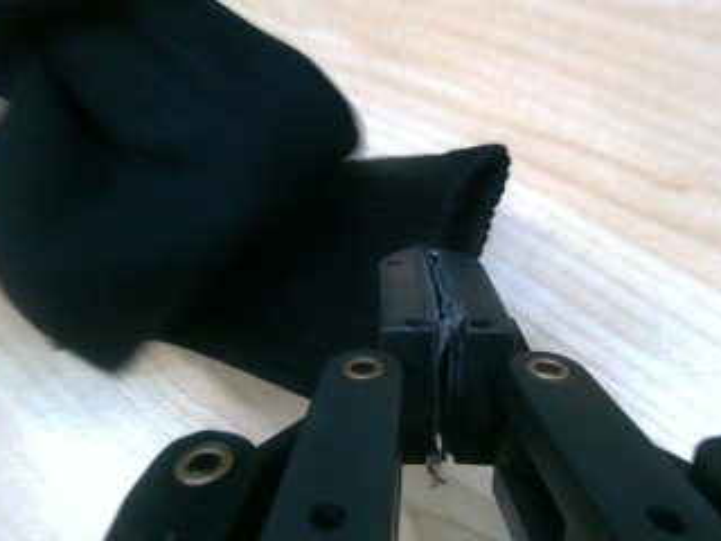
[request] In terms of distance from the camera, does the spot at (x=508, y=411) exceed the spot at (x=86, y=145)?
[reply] No.
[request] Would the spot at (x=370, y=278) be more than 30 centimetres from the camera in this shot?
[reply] No.
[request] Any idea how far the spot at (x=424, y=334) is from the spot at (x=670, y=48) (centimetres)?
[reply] 18.2 centimetres.
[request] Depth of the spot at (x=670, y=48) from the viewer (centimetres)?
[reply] 18.3 centimetres.
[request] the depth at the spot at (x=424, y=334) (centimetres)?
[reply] 7.5 centimetres.
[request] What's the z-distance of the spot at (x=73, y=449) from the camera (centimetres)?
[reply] 13.7 centimetres.
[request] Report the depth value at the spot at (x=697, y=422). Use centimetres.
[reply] 12.2 centimetres.
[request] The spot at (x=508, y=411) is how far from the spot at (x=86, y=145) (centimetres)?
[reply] 9.4 centimetres.
